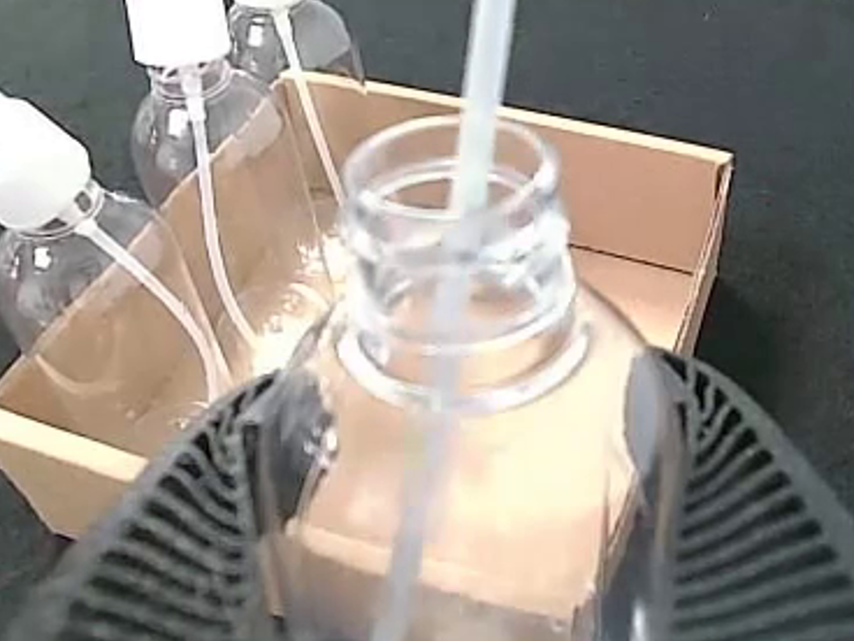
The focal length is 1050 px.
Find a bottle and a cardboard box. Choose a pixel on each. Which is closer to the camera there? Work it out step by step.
Bottle: pixel (537, 614), depth ≈ 10.4 cm
Cardboard box: pixel (643, 196), depth ≈ 32.6 cm
Comparison: 10.4 < 32.6
Answer: bottle
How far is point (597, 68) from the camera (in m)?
0.411
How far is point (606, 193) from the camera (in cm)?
33.3
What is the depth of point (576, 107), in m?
0.395
